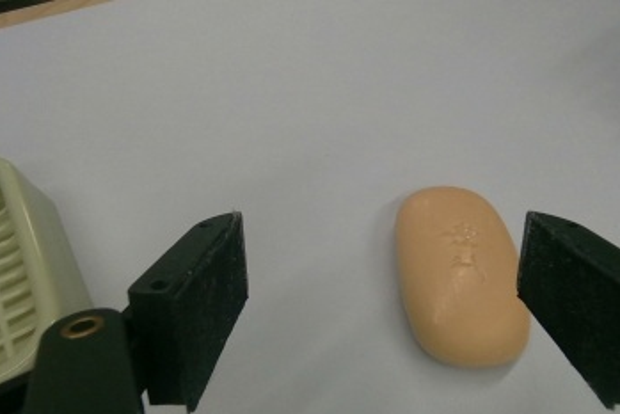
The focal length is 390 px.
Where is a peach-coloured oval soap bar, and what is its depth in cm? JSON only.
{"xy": [466, 311], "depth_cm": 16.0}
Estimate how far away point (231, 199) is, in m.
0.22
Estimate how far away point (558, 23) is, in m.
0.35
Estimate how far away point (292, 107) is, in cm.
26.4
